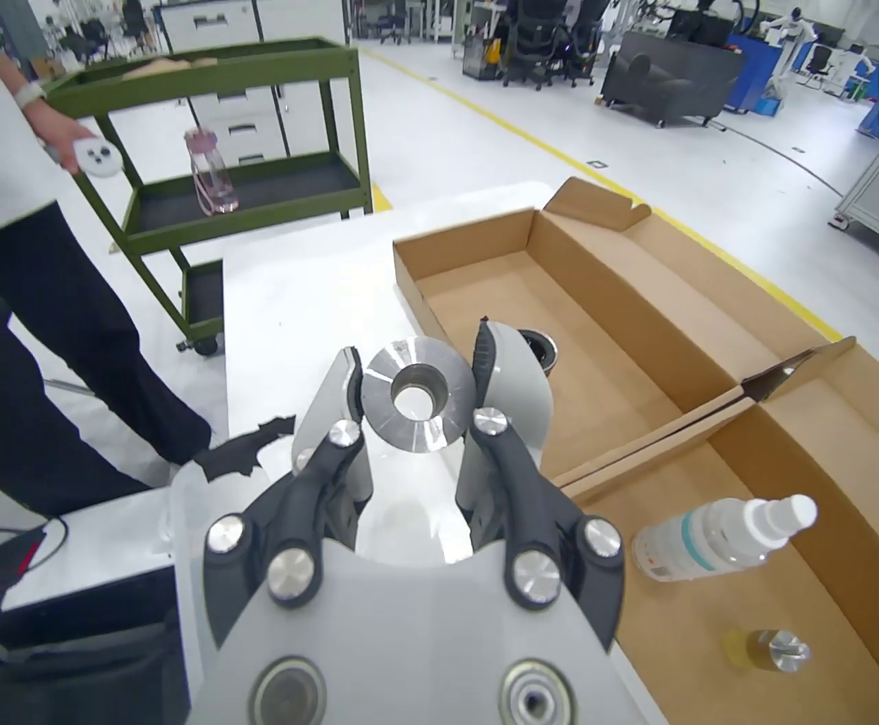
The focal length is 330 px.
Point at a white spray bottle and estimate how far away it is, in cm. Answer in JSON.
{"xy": [715, 539], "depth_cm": 17.0}
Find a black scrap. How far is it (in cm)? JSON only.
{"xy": [240, 446], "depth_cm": 21.5}
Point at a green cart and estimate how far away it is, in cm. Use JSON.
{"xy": [220, 71], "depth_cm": 64.9}
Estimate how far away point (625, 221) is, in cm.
51.5
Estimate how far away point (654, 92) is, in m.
2.605
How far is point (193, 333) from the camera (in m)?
1.100
